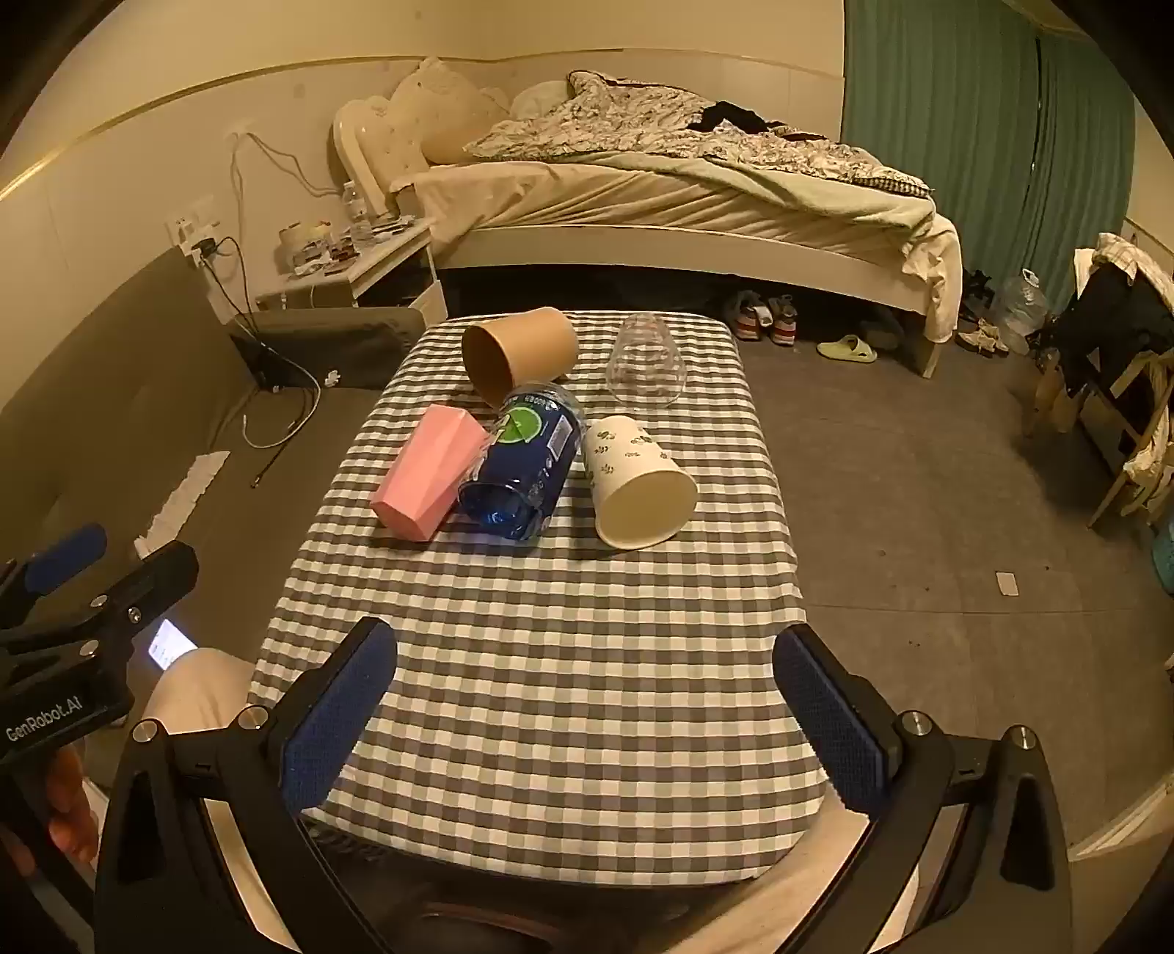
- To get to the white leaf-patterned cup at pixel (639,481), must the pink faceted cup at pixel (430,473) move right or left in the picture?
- Right
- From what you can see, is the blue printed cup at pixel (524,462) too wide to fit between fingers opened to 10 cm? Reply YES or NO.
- NO
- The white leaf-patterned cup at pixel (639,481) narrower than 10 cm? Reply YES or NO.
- YES
